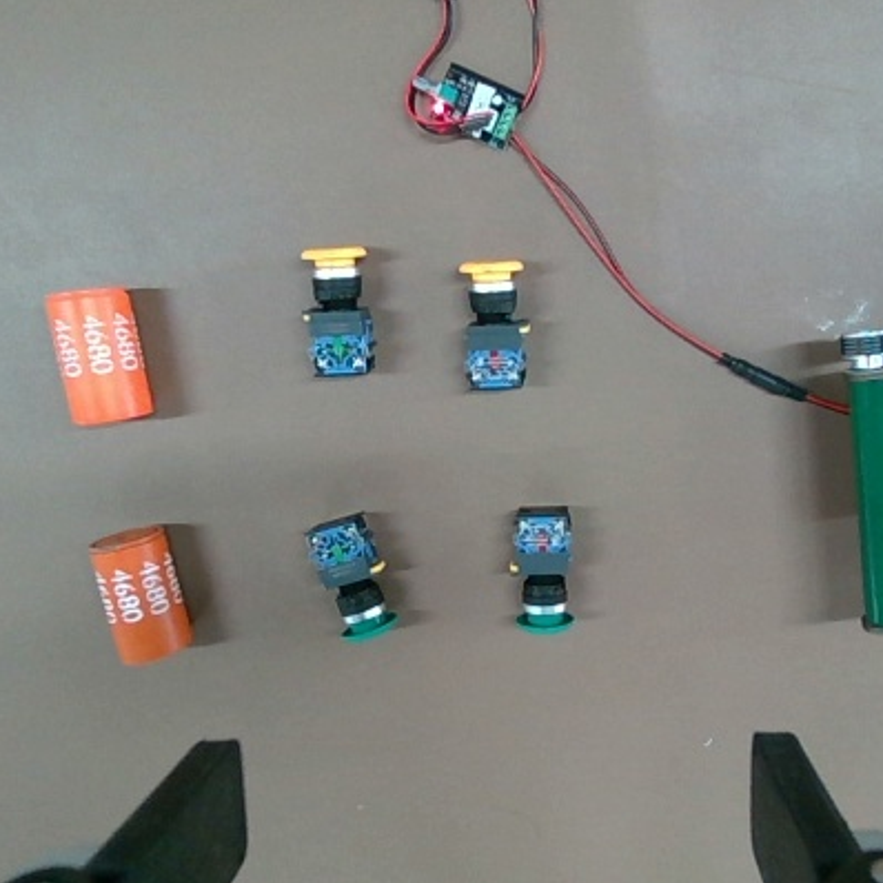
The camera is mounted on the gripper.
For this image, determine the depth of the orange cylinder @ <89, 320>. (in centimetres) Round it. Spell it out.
Fifty-one centimetres

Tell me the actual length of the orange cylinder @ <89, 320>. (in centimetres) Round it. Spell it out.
Eight centimetres

